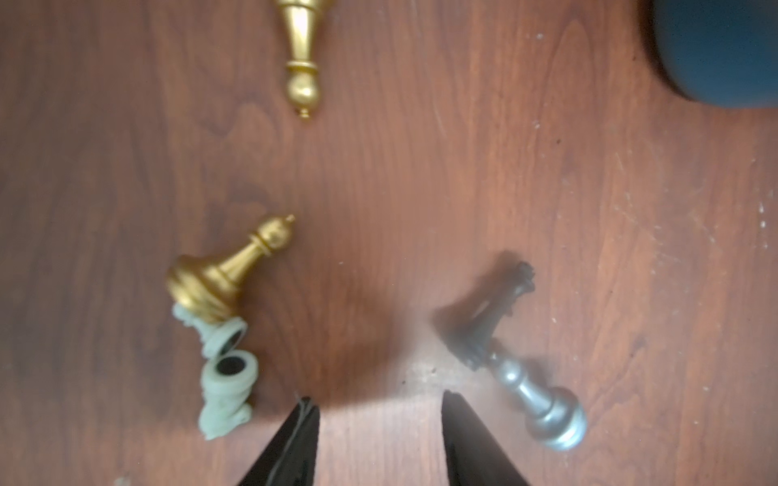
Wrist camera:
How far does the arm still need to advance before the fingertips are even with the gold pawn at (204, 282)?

0.4 in

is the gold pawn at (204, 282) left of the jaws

yes

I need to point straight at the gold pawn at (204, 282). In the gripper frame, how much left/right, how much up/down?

2.3 in left, 1.5 in up

